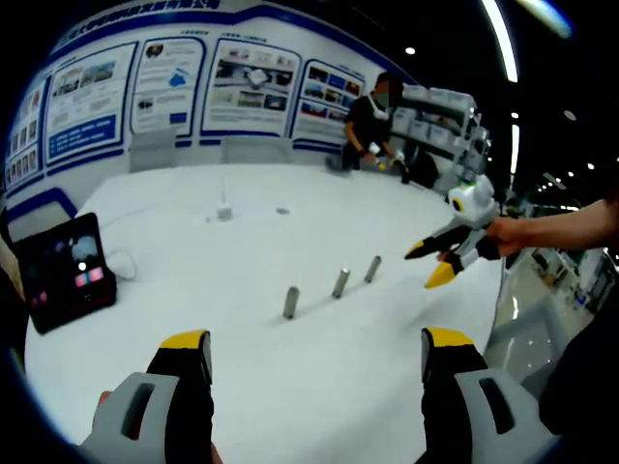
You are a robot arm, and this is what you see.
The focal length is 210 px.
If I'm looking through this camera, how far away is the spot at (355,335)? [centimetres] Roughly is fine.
27 cm.
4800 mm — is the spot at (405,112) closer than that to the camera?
Yes.
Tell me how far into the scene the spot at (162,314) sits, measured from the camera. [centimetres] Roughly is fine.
22 cm.
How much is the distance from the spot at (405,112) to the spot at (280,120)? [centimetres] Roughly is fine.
176 cm.
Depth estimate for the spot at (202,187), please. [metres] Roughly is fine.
0.62 m.
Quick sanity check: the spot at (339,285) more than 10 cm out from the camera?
Yes.
